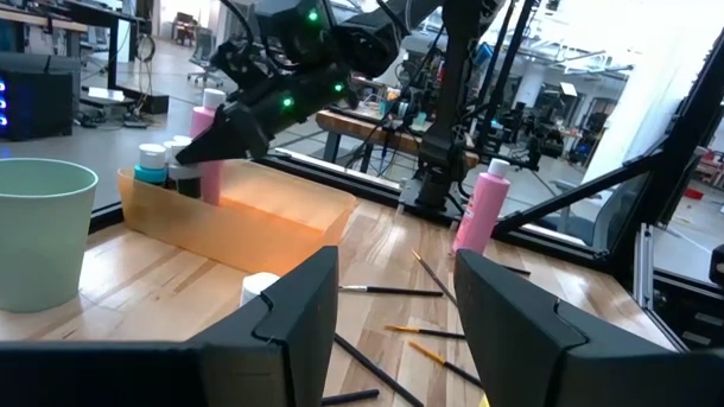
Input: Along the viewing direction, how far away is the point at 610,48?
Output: 3671 millimetres
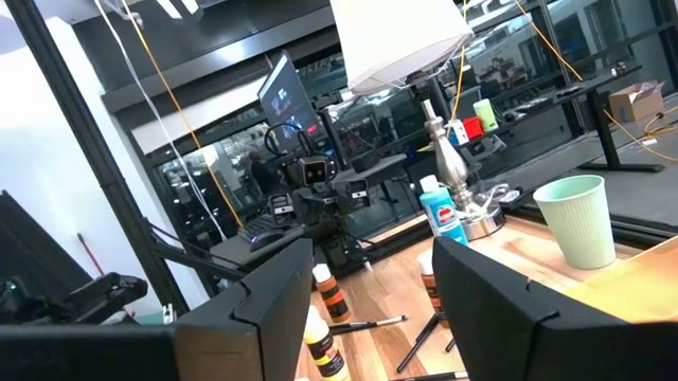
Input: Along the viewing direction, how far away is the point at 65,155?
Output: 2992 millimetres
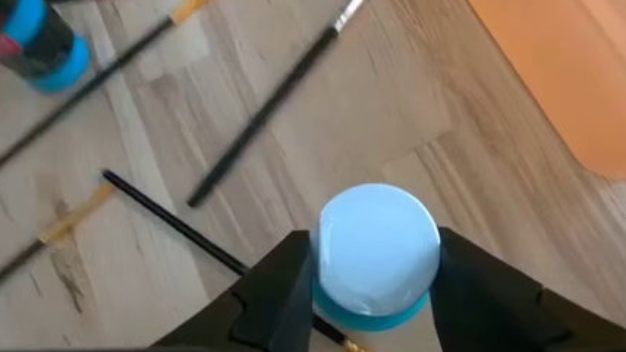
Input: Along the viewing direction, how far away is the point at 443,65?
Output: 216 millimetres
